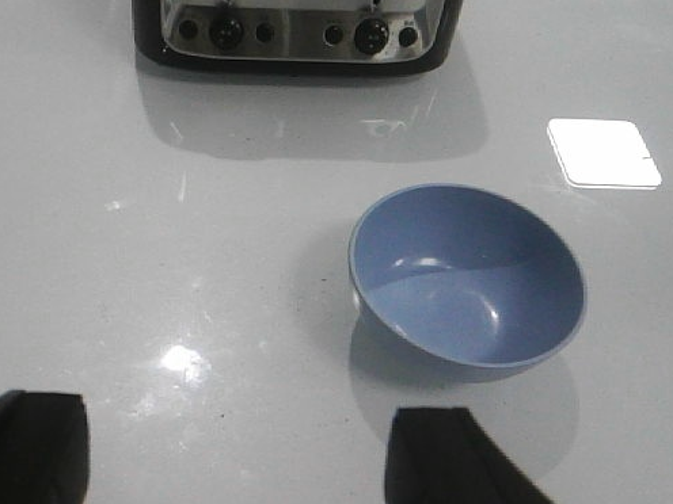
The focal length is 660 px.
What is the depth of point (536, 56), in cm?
61.6
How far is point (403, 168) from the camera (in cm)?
51.7
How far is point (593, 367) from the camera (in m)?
0.42
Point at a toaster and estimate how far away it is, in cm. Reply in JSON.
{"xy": [255, 34], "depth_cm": 53.2}
